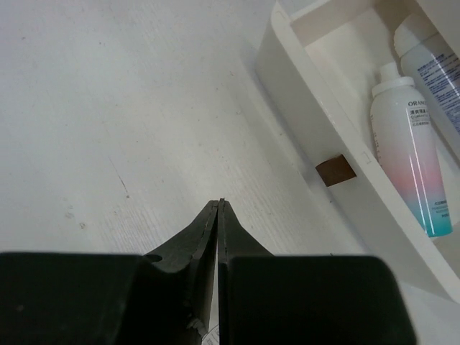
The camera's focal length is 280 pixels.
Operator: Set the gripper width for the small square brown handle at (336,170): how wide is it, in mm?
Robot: That'd be about 20 mm.
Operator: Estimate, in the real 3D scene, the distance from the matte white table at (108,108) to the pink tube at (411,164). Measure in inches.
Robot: approx 10.9 in
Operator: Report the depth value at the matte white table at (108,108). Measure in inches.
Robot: Its depth is about 10.5 in.
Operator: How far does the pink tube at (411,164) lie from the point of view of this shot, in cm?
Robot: It's roughly 23.5 cm from the lens.
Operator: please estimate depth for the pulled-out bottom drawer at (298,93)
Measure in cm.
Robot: About 22.4 cm from the camera.
